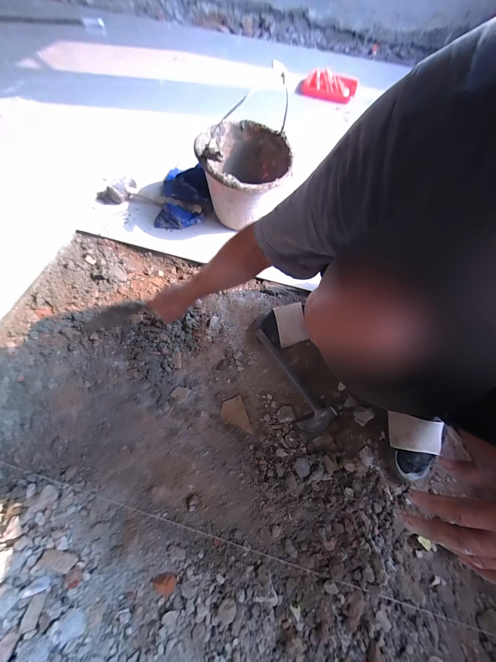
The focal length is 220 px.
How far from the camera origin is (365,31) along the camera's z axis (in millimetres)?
1351

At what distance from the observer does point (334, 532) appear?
423 mm

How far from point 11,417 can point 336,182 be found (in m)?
0.762

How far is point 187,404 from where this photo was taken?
540 mm

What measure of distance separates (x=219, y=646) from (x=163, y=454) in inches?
12.36

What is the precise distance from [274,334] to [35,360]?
0.605m

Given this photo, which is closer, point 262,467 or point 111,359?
point 262,467

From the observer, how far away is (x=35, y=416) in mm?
514

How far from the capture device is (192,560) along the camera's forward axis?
0.418 meters

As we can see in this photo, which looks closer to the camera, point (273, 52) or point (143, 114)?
point (143, 114)

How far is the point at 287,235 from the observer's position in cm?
28.4

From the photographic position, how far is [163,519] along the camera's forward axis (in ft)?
1.439

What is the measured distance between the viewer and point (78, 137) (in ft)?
3.605

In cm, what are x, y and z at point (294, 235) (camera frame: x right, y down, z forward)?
(5.8, -11.9, 27.9)

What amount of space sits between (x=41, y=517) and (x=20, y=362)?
346 mm

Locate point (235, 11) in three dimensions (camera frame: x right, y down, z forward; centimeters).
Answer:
(-7.9, -198.3, 139.2)

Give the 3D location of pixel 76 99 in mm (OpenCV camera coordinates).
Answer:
(-919, -1238, 1199)

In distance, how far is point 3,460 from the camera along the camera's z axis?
0.466 m

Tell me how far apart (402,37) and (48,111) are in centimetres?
199.9

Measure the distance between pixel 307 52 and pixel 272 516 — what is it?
2.354 meters

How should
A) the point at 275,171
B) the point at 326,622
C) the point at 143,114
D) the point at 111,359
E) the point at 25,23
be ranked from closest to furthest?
the point at 326,622
the point at 111,359
the point at 275,171
the point at 143,114
the point at 25,23

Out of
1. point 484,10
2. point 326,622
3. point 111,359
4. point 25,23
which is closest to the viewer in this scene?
point 326,622
